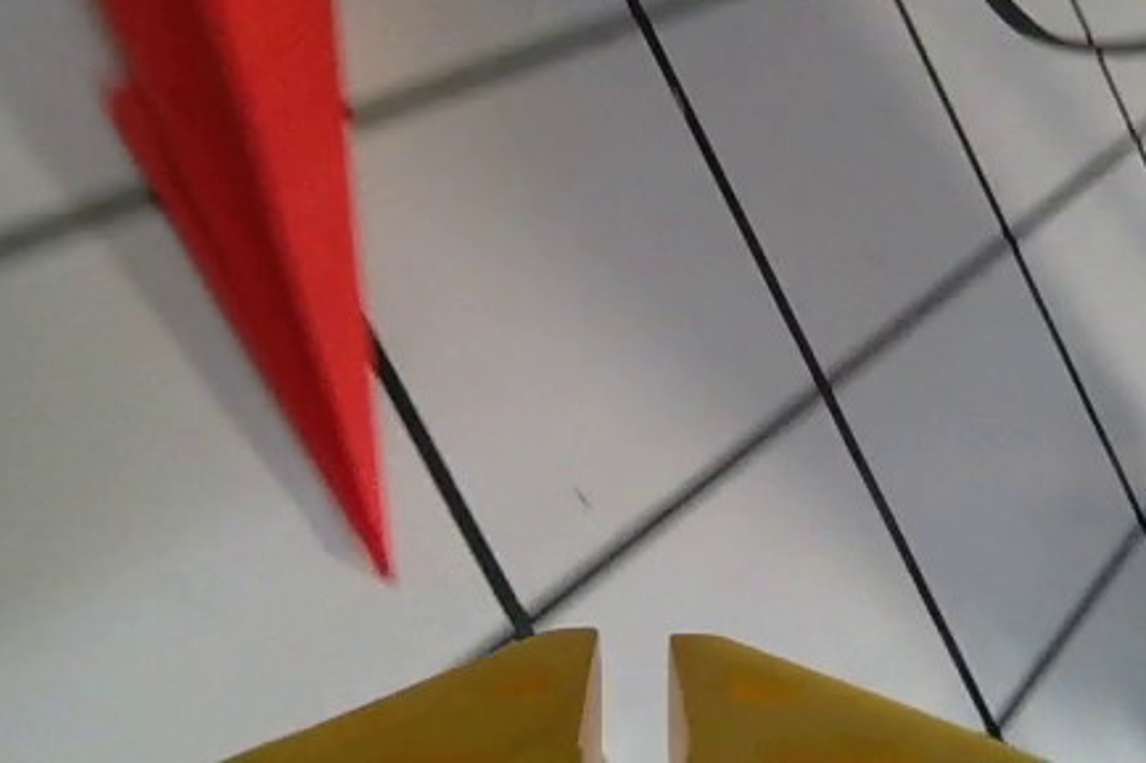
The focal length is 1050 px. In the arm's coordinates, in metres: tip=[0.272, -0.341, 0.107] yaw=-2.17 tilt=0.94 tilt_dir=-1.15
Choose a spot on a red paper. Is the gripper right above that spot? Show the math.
Red paper: pixel (265, 114)
Where the gripper would land: (271, 656)
Offset right in the picture ≈ -0.015 m
Offset up in the picture ≈ 0.086 m
Picture right, in the arm's axes = (cos(yaw), sin(yaw)) = (cos(-2.17), sin(-2.17)) = (-0.564, -0.826)
Picture up, in the arm's axes = (-sin(yaw), cos(yaw)) = (0.826, -0.564)
Move = offset right × picture right + offset up × picture up = -0.015 × (-0.564, -0.826) + 0.086 × (0.826, -0.564) = (0.079, -0.036) m
New position = tip + move = (0.272, -0.341) + (0.079, -0.036) = (0.351, -0.377) m
Distance to move = √(0.079² + (-0.036)²) = 0.087 m
Lined up (within 0.02 m)? 0.087 ≥ 0.02, so no
